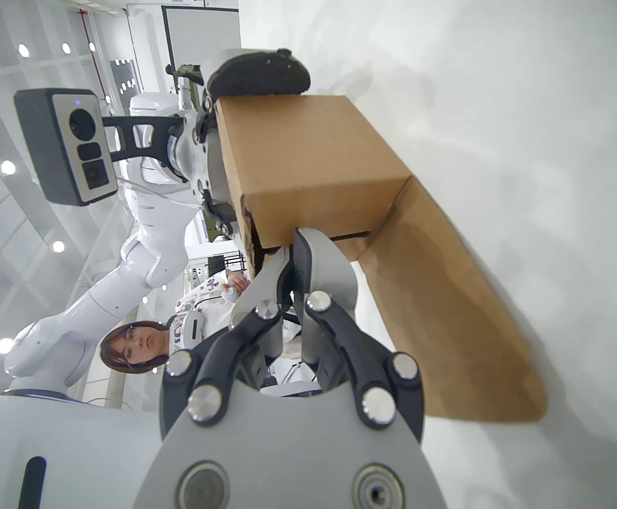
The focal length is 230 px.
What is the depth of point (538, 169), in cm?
6.1
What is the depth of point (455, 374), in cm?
10.1
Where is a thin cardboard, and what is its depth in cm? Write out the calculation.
Position in the image: (305, 159)
Opposite edges: (225, 97), (502, 421)
Span in pixels = √((502 - 225)² + (421 - 97)²) = 426 px
Physical span ≈ 20.9 cm
Distance = focal length × physical span / span in pixels = 230 × 20.9 / 426 = 11.3 cm
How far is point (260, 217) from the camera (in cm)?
10.4
